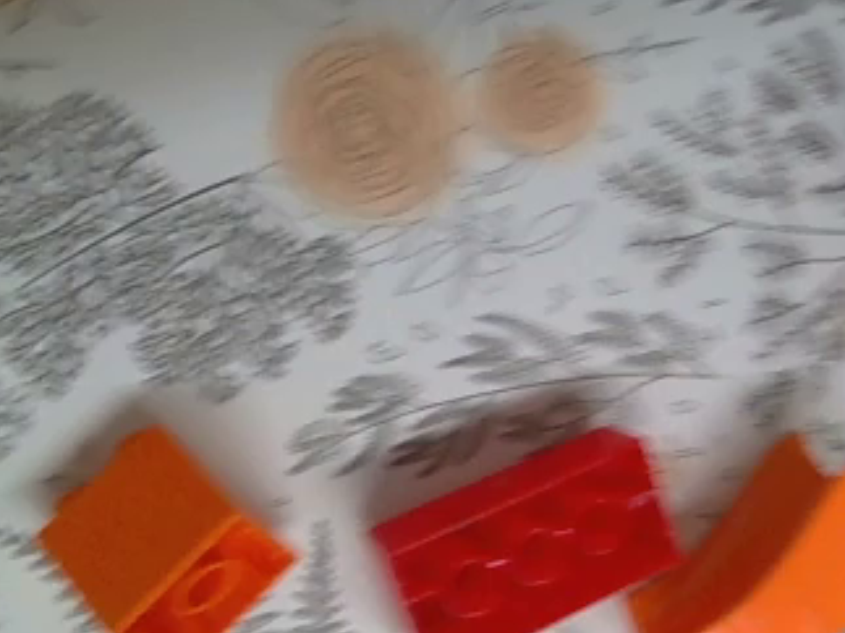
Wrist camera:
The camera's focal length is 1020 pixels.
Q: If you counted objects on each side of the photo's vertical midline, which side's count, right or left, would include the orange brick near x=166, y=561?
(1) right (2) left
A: (2)
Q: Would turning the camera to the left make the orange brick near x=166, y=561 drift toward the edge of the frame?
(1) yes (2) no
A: (2)
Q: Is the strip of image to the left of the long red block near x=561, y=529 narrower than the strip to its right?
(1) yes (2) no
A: (2)
